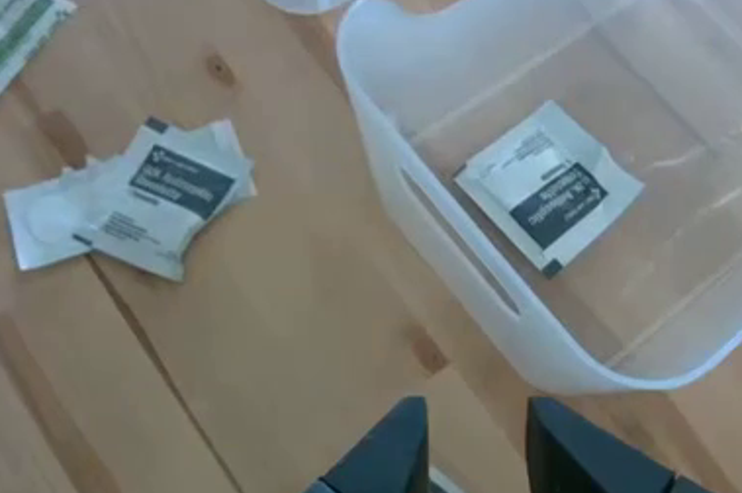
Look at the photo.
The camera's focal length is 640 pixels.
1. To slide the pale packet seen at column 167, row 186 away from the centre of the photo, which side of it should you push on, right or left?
right
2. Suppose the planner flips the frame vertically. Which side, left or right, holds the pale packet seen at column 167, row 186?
left
